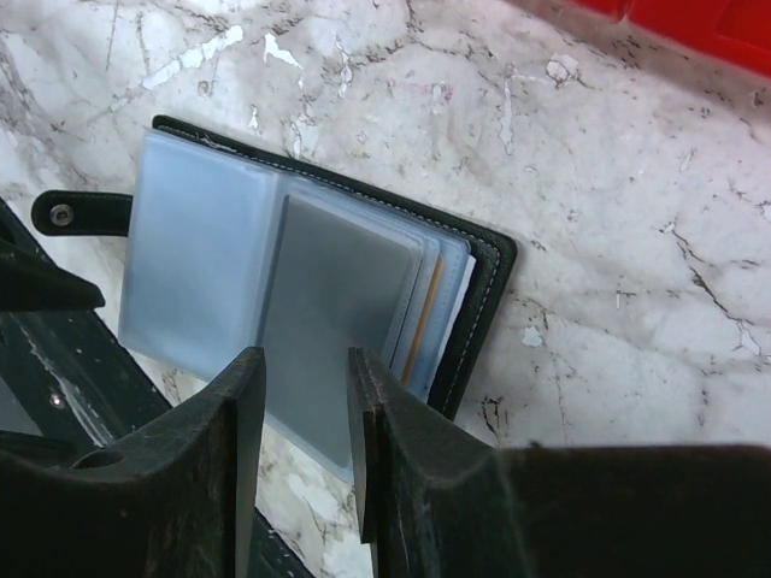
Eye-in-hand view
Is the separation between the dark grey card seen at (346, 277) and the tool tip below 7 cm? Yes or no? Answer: Yes.
